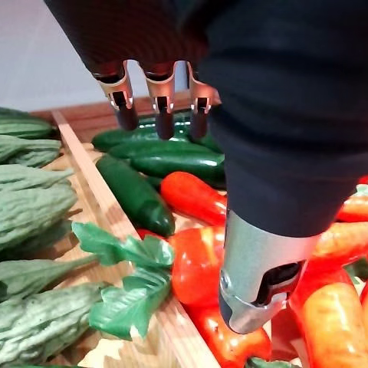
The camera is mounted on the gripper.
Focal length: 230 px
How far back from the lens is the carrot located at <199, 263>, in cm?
~12.3 cm
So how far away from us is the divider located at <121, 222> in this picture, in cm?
~18.3 cm
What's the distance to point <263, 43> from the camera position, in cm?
~4.5 cm
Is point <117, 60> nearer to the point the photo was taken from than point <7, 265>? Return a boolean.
true
